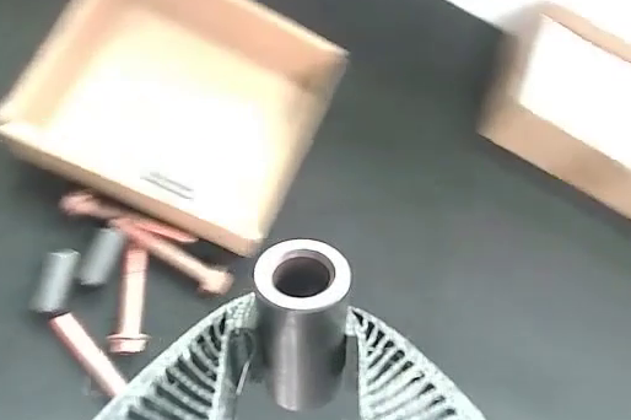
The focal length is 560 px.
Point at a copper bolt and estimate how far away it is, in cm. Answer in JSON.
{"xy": [214, 280], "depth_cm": 35.0}
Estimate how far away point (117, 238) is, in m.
0.341
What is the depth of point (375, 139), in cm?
42.4
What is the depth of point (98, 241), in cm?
34.3
